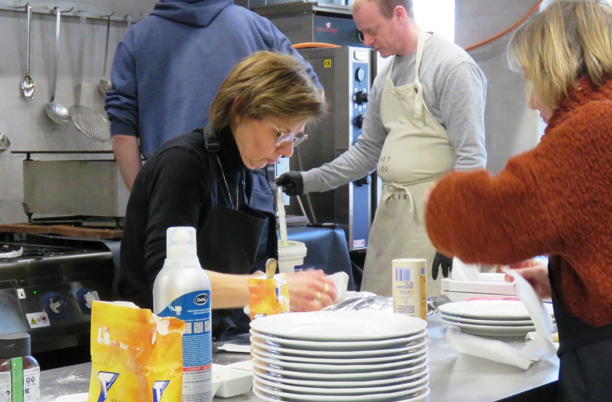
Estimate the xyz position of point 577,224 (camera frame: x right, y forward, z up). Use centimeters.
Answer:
(41, 126, -4)

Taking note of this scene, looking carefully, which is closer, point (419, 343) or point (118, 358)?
point (118, 358)

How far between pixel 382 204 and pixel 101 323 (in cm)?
248

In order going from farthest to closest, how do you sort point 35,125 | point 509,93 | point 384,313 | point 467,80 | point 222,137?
point 509,93
point 35,125
point 467,80
point 222,137
point 384,313

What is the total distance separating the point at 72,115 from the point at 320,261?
133 cm

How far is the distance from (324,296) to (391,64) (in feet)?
6.20

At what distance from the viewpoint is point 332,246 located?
3669 millimetres

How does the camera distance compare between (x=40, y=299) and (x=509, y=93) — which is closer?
(x=40, y=299)

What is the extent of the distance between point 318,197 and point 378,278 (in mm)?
847

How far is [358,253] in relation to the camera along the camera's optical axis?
413cm

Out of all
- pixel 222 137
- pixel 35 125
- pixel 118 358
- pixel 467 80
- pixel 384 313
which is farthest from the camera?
pixel 35 125

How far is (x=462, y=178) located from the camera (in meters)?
1.31

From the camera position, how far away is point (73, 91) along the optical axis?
12.6 feet

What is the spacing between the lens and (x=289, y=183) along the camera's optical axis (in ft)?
9.61

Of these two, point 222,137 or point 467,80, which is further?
point 467,80

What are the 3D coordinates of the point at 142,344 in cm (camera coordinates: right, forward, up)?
(-17, 87, -15)

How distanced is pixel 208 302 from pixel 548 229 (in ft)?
1.81

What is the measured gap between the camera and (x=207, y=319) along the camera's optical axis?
999 millimetres

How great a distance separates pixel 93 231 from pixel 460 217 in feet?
6.08

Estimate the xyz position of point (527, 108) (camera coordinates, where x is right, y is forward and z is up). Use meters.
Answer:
(1.22, 4.65, 0.51)

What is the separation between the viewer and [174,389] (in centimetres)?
89

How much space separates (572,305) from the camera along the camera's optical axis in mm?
1359

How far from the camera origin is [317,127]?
401 centimetres
